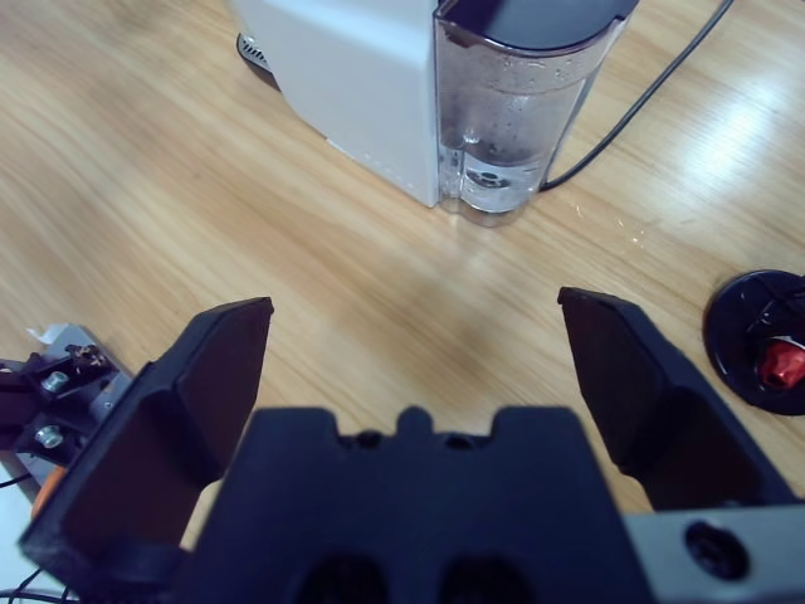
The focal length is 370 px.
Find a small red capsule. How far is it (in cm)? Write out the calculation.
Pixel: (780, 363)
Endpoints: (780, 341), (780, 388)
Apparent size = 388 - 341 = 47 px
True size ≈ 3.1 cm
Distance from the camera = focal length * true size / apparent size = 370 * 3.1 / 47 = 24.4 cm
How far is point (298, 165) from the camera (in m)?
0.351
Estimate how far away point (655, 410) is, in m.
0.078
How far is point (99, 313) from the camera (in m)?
0.331
